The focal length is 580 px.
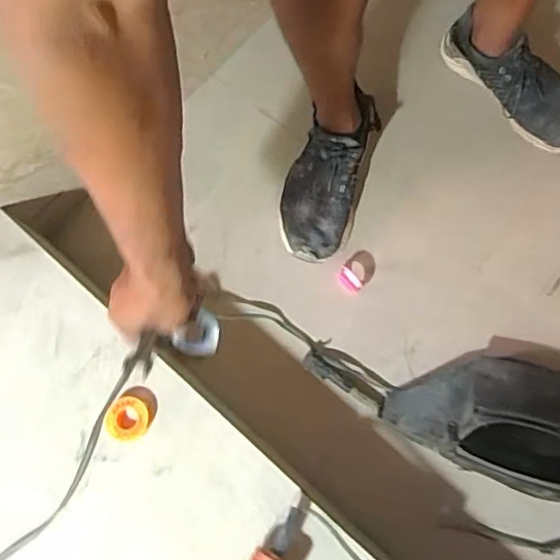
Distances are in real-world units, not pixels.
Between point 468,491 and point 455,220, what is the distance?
1.331 ft

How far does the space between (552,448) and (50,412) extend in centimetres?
65.2

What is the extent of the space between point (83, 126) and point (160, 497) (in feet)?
1.712

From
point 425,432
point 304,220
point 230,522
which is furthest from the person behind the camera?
point 304,220

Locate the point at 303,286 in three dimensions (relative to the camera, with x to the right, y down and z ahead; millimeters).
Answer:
(38, 7, 902)

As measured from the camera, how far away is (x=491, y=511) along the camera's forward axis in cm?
79.7

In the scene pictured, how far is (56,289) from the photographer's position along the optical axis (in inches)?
31.63

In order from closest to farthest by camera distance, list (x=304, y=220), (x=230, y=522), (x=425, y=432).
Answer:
1. (x=230, y=522)
2. (x=425, y=432)
3. (x=304, y=220)

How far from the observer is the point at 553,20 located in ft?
3.202

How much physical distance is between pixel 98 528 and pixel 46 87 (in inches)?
22.50

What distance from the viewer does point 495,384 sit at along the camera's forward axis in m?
0.789

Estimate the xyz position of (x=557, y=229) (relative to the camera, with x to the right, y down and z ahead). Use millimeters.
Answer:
(440, -81, 898)

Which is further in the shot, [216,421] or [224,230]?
[224,230]

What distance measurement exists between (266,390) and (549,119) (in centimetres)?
61.1

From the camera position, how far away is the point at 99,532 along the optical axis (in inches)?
28.26

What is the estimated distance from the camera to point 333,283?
35.22 inches

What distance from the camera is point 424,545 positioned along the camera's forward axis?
78.3cm

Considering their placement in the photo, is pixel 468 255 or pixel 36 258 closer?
pixel 36 258

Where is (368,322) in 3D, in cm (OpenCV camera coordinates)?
(13.1, 6.0, 85.5)

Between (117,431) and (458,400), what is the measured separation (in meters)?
0.443

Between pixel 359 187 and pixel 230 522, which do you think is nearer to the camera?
pixel 230 522

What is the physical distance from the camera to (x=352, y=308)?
869 millimetres

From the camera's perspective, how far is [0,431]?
752 mm
